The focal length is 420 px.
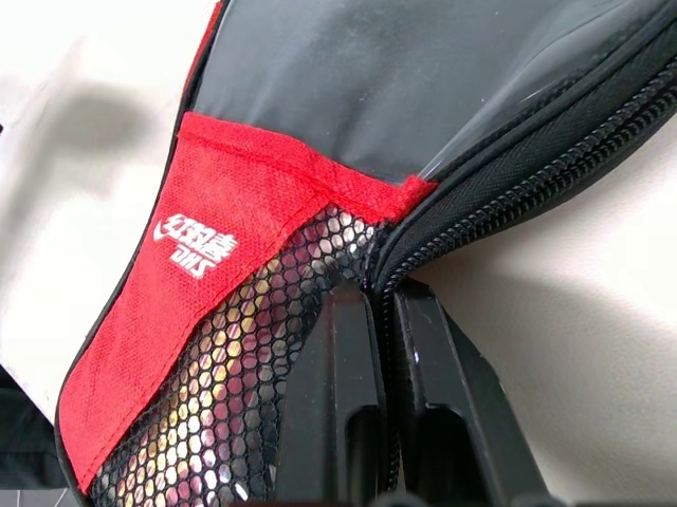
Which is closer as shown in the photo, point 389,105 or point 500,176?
point 500,176

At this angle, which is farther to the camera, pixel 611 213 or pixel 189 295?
pixel 189 295

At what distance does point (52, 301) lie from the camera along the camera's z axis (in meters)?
0.200

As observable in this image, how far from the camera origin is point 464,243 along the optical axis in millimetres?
80

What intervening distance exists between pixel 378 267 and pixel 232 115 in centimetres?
8.5

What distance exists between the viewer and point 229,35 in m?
0.164

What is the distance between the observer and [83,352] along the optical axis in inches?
6.09

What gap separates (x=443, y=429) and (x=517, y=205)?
0.134 ft

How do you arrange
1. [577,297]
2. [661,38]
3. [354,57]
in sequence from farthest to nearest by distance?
[354,57], [577,297], [661,38]

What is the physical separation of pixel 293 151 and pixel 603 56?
0.071 metres

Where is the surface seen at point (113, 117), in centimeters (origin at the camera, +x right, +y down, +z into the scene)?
(-11.7, -7.3, 21.9)

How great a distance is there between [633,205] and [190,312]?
0.110m

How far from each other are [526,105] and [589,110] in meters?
0.010

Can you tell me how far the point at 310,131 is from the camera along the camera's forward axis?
118 millimetres

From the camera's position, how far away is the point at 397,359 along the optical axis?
0.240ft

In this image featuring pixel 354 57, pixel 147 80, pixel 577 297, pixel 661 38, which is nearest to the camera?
pixel 661 38

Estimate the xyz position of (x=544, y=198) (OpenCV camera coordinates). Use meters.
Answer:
(0.038, -0.010, 0.074)

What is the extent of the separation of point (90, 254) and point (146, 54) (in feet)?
0.364

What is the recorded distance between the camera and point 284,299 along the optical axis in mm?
101

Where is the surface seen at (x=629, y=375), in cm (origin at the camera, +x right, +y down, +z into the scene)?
(6.0, 2.5, 8.3)

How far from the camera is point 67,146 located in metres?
0.233

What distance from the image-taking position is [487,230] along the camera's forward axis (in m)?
0.078
